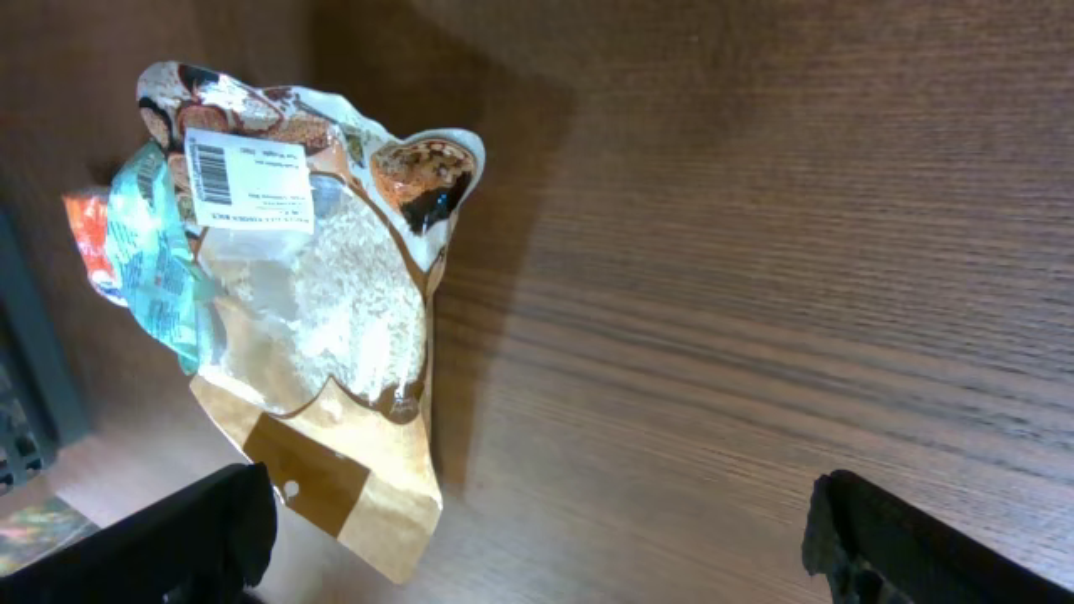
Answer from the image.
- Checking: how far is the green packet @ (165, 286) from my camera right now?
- 29.2 cm
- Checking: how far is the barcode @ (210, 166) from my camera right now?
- 21.5 cm
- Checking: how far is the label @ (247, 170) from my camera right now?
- 21.3 cm
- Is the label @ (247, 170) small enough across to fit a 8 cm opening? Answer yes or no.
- yes
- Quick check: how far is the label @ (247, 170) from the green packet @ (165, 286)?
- 12.4 cm
